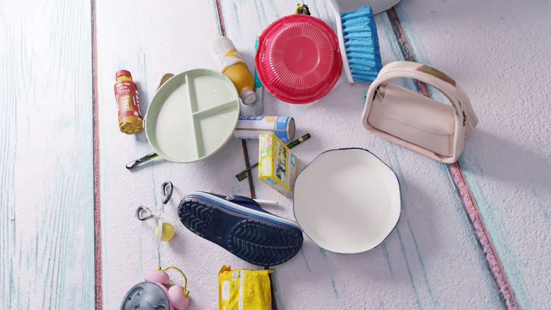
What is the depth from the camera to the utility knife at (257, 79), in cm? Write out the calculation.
Opposite edges: (258, 36), (259, 115)
Physical span across the view ≈ 18.7 cm
Span in the image = √((259 − 258)² + (115 − 36)²) = 79 px
Focal length ≈ 390 px
Depth = focal length × physical span / span in the image = 390 × 18.7 / 79 = 92.3 cm
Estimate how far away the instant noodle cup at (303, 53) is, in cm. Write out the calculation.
Opposite edges: (298, 14), (298, 104)
Physical span across the view ≈ 19.0 cm
Span in the image = 104 − 14 = 90 px
Depth = focal length × physical span / span in the image = 390 × 19.0 / 90 = 82.3 cm
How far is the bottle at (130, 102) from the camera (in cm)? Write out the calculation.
Opposite edges: (123, 69), (132, 134)
Physical span across the view ≈ 16.6 cm
Span in the image = √((132 − 123)² + (134 − 69)²) = 66 px
Depth = focal length × physical span / span in the image = 390 × 16.6 / 66 = 98.1 cm
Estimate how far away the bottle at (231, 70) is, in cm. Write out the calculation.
Opposite edges: (214, 38), (254, 102)
Physical span across the view ≈ 17.8 cm
Span in the image = √((254 − 214)² + (102 − 38)²) = 75 px
Depth = focal length × physical span / span in the image = 390 × 17.8 / 75 = 92.6 cm
